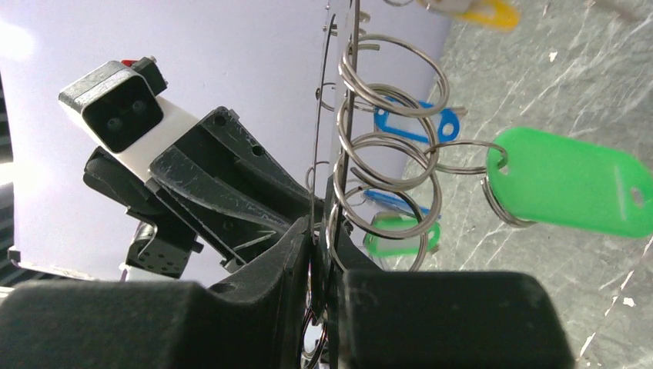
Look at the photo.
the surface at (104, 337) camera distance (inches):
1.2
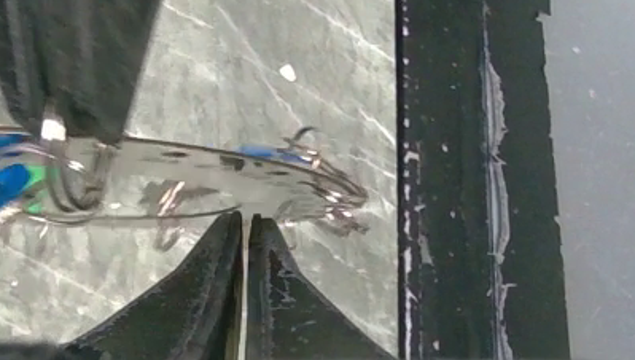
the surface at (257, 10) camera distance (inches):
15.5
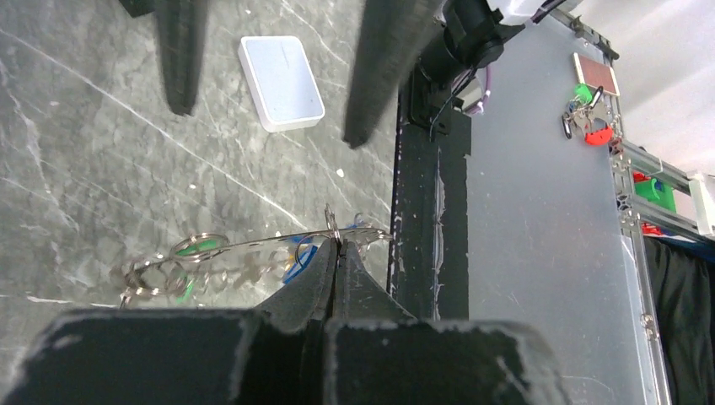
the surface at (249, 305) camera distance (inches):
13.6
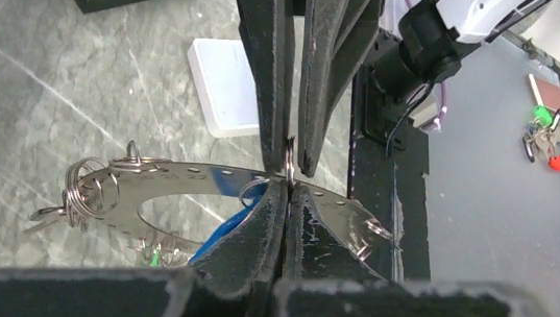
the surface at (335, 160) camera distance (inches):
20.5
